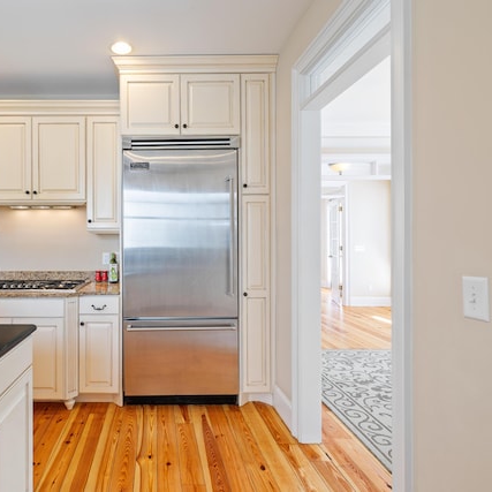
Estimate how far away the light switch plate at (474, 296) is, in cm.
97.6
